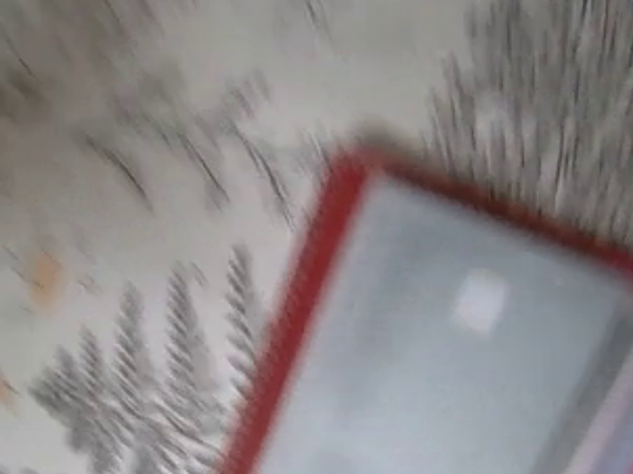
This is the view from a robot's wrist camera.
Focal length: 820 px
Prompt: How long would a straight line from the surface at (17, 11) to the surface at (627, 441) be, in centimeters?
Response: 20.0

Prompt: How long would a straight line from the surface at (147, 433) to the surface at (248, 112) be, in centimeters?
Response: 8.8

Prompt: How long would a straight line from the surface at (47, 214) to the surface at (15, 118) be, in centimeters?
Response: 3.2

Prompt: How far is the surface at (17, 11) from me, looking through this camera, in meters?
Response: 0.242

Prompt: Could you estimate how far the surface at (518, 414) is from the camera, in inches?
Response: 6.5

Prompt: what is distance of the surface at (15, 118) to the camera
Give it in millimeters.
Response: 242

